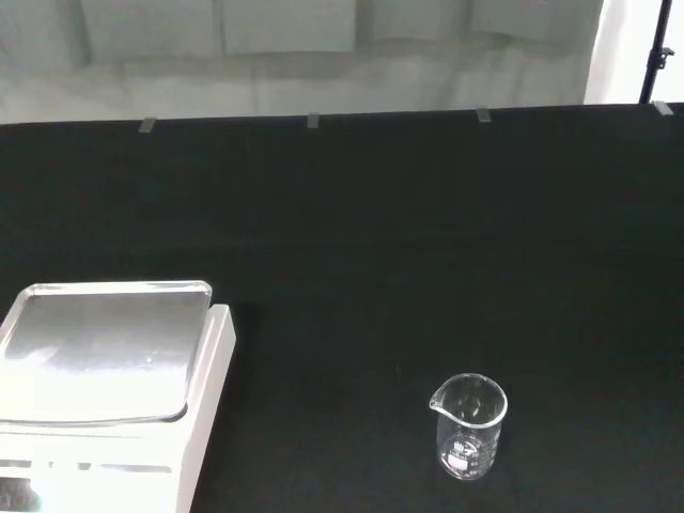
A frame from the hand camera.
How far away from the viewer does the scale at 103,385 sit?
Answer:
54.9 cm
I'd like the distance from the camera to the point at 159,305.
Answer:
61.9 cm
camera to the point at 118,487 longer than camera to the point at 311,229?
Answer:
Nope
Please determine whether the point at 646,267 is closer to the camera than the point at 165,67.
Answer:
Yep
Which one is closer to the lens, the point at 265,425 or the point at 208,230, in this image?
Answer:
The point at 265,425
